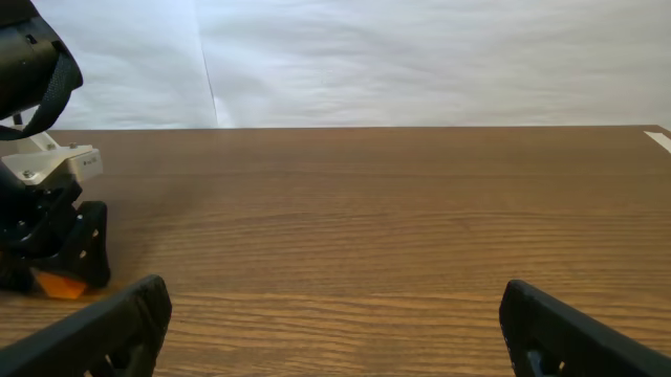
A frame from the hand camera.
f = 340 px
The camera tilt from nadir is 57°.
